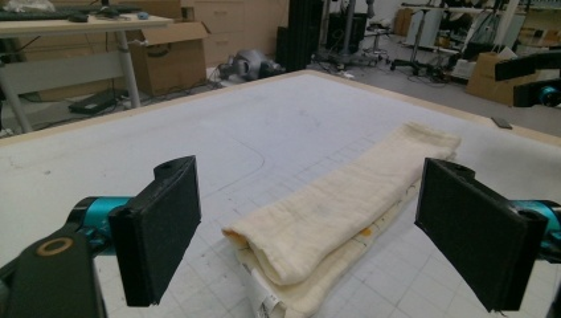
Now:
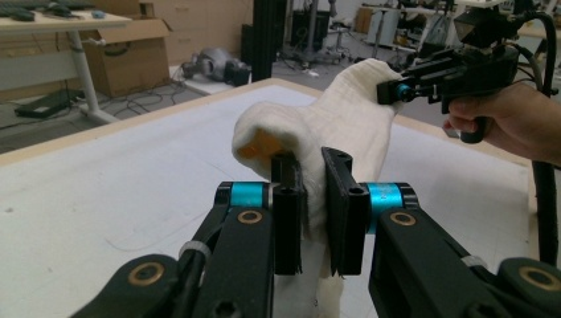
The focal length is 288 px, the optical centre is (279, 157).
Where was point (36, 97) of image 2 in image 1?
[87, 95]
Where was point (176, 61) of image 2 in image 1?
[213, 63]
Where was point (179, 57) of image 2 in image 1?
[216, 59]
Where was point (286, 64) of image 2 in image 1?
[321, 66]
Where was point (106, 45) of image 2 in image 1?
[149, 46]
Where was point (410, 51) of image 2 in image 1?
[453, 52]
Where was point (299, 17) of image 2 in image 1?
[335, 20]
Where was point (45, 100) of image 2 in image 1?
[94, 97]
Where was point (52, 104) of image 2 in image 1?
[100, 101]
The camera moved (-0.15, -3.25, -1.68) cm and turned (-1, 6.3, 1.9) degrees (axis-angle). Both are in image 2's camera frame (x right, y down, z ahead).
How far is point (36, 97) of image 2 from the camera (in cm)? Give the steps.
In image 1: (87, 95)
Lens distortion: small
Without the rotation = (87, 95) rotated by (1, -6.3, -1.9) degrees = (34, 92)
Disparity in y = 92 − 97 = -5 px, too small to triangulate
Depth by eye ≈ 200.5 cm
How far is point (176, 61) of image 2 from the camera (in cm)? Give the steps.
In image 1: (213, 63)
Lens distortion: small
Without the rotation = (213, 63) rotated by (1, -6.3, -1.9) degrees = (175, 57)
Disparity in y = 57 − 61 = -4 px, too small to triangulate
Depth by eye ≈ 284.0 cm
